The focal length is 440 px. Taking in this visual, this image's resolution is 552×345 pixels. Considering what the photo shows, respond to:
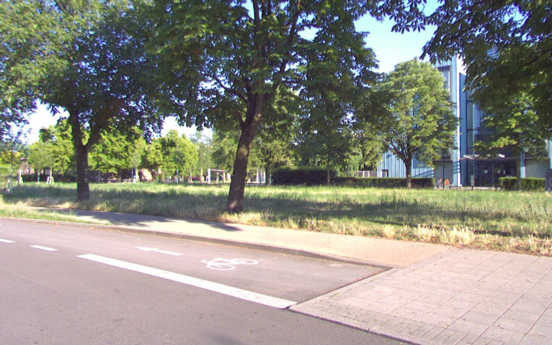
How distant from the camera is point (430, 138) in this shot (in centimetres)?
3368

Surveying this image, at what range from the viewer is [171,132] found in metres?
79.1

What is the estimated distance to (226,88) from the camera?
14.5 m

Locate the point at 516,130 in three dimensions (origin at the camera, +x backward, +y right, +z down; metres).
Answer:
(-28.65, 16.24, -2.77)

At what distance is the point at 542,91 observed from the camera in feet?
38.0

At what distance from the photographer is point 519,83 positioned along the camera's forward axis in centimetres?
1112

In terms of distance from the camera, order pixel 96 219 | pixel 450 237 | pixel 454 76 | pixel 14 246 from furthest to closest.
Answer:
pixel 454 76
pixel 96 219
pixel 14 246
pixel 450 237

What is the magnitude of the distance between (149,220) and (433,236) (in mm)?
8247

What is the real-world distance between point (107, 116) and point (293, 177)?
34.7 m

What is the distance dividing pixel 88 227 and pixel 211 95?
16.0ft

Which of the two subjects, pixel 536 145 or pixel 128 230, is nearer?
pixel 128 230

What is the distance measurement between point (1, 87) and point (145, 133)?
602 centimetres

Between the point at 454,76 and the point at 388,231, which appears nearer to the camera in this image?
the point at 388,231

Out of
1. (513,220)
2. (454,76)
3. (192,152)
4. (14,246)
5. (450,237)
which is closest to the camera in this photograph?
(450,237)

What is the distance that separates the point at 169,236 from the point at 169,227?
1329 mm

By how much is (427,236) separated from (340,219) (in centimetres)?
348

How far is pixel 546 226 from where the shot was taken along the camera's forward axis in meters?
9.45

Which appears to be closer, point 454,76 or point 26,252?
point 26,252

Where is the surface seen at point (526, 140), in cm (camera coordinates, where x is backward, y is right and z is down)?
(-2956, 1750, -214)

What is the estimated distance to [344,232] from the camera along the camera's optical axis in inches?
372

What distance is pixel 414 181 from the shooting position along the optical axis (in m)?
41.6

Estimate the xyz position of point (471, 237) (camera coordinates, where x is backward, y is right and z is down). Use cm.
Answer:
(-790, 359, 116)

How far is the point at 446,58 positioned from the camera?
34.7 feet
